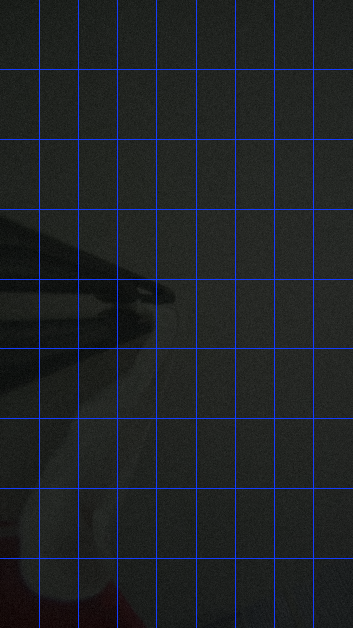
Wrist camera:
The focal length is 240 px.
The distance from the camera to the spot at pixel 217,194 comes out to 18.4 inches.
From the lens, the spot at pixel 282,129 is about 18.1 inches away.
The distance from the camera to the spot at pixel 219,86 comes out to 17.5 inches.
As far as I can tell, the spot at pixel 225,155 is 18.1 inches from the camera.
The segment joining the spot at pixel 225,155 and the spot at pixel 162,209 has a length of 6.3 inches.
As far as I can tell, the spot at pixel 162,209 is 18.3 inches from the camera.
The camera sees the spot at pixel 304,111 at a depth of 18.0 inches.
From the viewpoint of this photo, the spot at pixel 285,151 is 18.3 inches away.
